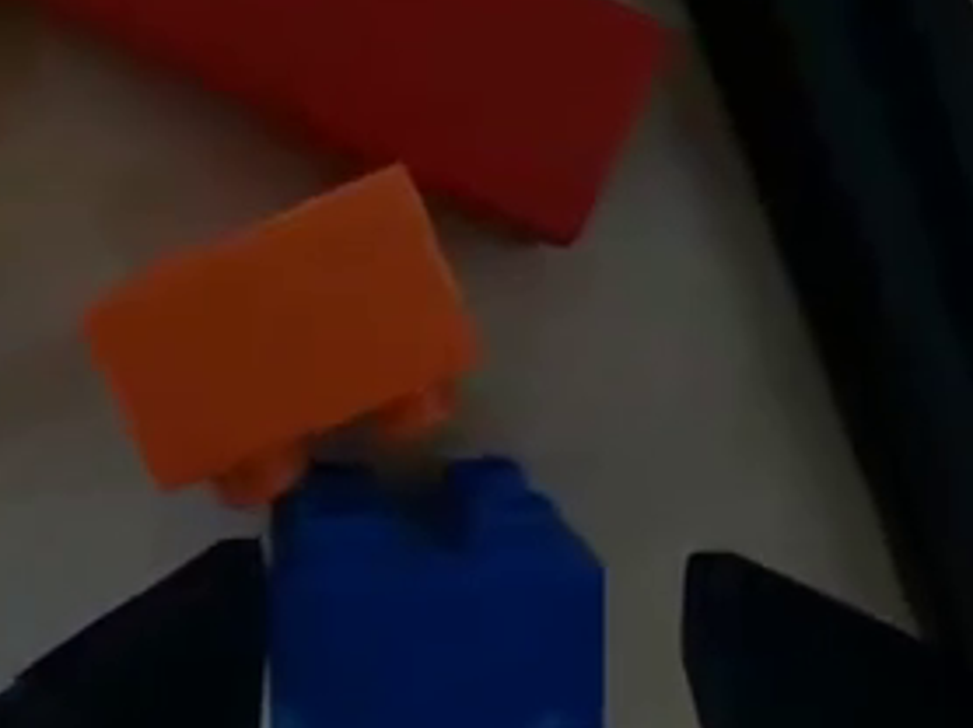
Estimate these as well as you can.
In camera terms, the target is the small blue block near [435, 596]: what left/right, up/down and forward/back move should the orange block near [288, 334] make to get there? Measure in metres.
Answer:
right 0.013 m, then down 0.024 m, then forward 0.005 m
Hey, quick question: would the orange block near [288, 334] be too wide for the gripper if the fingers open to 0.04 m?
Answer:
no
